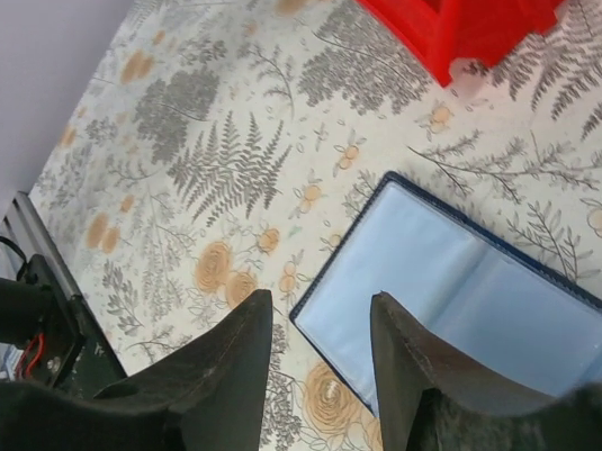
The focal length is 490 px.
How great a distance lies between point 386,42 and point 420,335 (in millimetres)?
264

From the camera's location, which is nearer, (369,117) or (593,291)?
(593,291)

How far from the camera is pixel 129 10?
0.689m

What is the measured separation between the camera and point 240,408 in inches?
3.69

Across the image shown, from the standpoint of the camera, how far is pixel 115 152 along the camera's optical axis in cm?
55.4

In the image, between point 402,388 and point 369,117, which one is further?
point 369,117

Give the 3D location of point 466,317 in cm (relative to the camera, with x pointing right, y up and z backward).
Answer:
(7.2, -4.0, -20.7)

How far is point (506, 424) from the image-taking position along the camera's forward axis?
0.136 feet

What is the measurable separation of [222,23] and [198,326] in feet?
1.004

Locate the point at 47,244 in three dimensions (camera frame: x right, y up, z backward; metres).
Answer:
(-0.301, -0.023, -0.591)

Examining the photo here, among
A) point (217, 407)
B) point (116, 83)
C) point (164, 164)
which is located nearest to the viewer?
point (217, 407)

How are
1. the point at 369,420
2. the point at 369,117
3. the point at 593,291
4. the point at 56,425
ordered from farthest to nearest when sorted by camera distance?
the point at 369,117, the point at 369,420, the point at 593,291, the point at 56,425

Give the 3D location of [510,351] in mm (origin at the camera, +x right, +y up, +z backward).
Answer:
(84, -50, -189)

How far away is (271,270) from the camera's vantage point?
318 mm

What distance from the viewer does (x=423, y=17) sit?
24.2cm

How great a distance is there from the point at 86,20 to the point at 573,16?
2.188 feet

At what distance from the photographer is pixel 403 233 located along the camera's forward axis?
0.242 m

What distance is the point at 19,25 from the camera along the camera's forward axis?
667 mm

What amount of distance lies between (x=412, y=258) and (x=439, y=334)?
1.57 inches

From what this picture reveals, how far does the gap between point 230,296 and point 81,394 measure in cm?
19.1

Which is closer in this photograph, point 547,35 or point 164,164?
point 547,35

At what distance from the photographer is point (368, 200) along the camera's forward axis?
0.885 feet

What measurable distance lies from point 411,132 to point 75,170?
48.0 cm
